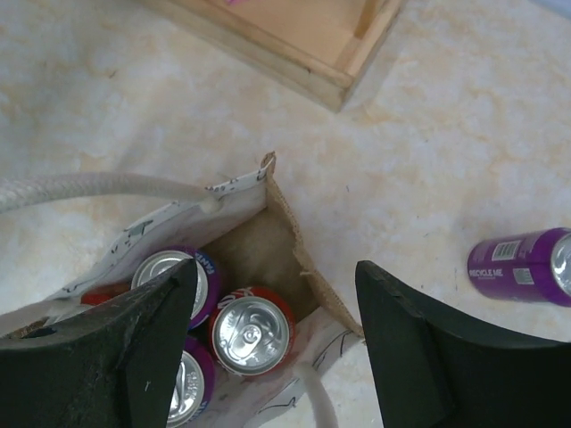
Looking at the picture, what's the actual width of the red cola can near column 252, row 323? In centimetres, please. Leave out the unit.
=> 6.1
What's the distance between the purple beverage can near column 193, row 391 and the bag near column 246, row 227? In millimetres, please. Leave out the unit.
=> 174
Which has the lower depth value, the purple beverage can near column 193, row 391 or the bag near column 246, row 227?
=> purple beverage can
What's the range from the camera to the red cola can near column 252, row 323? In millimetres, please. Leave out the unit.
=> 247
